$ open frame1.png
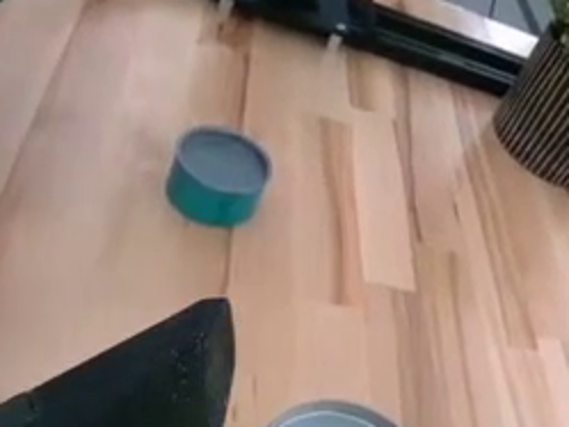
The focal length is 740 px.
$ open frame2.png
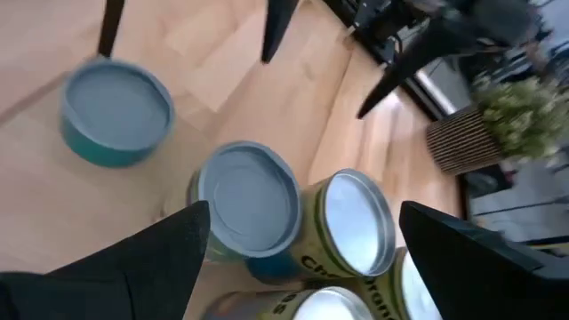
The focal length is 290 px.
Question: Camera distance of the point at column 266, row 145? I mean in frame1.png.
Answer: 58.9 centimeters

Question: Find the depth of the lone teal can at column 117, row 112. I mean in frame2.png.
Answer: 18.6 centimeters

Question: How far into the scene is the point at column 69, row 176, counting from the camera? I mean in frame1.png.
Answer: 50.2 centimeters

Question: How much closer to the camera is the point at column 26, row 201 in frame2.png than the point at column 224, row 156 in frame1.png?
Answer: 34.0 centimeters

